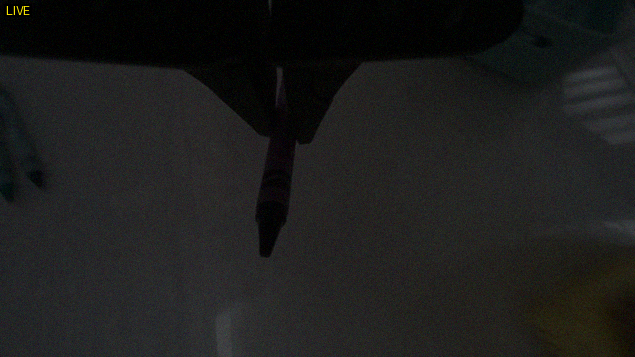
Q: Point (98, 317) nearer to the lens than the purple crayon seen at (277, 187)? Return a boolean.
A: False
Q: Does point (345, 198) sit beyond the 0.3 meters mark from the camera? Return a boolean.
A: False
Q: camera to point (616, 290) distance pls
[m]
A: 0.156 meters
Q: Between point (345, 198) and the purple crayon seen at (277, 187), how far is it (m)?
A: 0.103 meters
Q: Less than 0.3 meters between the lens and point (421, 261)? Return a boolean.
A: True
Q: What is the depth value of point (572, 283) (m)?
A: 0.172 meters
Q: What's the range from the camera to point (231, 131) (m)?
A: 0.203 meters
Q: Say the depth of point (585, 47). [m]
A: 0.176 meters
